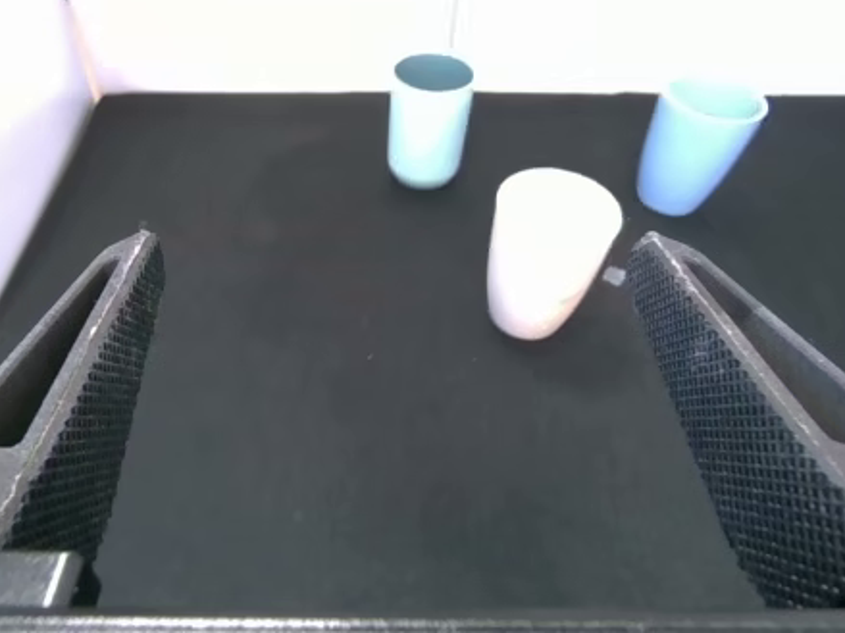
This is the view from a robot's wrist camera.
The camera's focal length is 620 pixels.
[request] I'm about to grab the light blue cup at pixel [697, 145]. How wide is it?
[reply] About 7.2 cm.
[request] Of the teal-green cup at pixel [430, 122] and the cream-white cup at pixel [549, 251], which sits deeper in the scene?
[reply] The teal-green cup.
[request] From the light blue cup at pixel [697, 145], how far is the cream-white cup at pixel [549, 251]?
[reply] About 20.3 cm.
